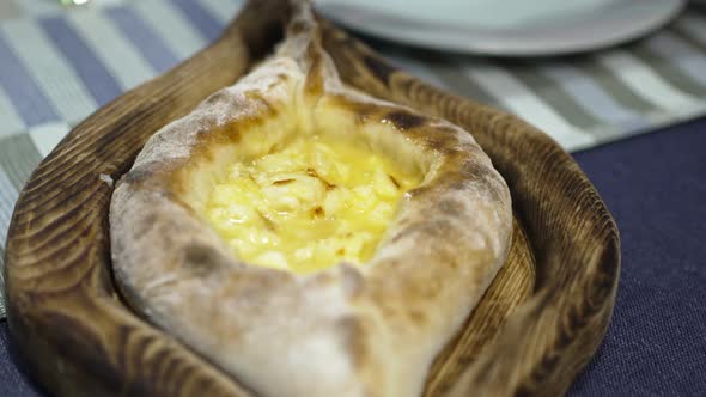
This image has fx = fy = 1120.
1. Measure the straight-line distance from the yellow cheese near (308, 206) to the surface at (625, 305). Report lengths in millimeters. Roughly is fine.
about 158 mm
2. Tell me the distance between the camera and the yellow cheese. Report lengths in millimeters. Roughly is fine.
about 475 mm
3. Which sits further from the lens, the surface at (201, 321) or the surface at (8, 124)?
the surface at (8, 124)
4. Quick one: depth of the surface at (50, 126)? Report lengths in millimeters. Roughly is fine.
about 606 mm
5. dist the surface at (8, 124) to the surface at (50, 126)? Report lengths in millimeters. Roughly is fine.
about 22 mm
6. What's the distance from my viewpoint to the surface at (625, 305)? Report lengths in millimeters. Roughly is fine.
about 520 mm
